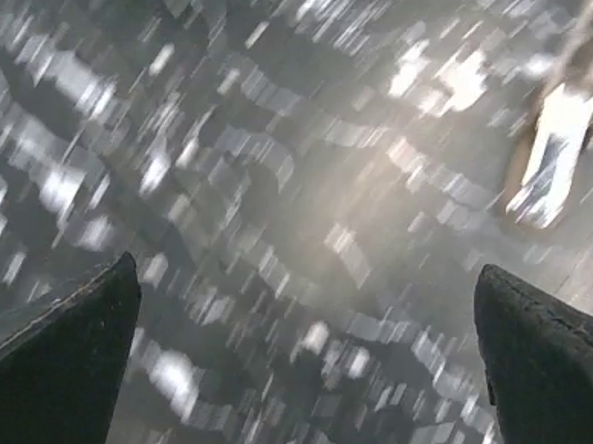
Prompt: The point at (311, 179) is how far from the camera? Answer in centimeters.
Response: It's about 27.8 cm away.

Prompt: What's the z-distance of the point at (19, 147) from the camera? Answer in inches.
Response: Around 11.7 in.

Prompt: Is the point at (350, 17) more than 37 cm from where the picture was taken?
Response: No

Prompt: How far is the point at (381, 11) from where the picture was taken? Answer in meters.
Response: Estimated at 0.279 m.

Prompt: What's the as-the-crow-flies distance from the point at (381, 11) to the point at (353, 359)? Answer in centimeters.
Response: Roughly 16.2 cm.

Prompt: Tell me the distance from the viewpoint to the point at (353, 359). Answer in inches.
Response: The depth is 10.7 in.

